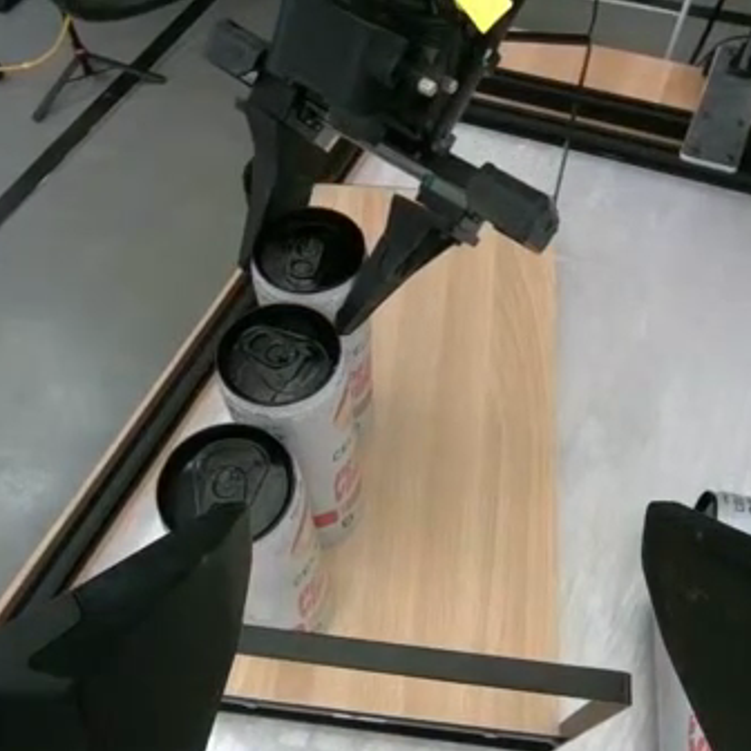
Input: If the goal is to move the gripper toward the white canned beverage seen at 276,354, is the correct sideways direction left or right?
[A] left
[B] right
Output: A
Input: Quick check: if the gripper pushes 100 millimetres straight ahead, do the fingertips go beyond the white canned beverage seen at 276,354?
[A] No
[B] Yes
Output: A
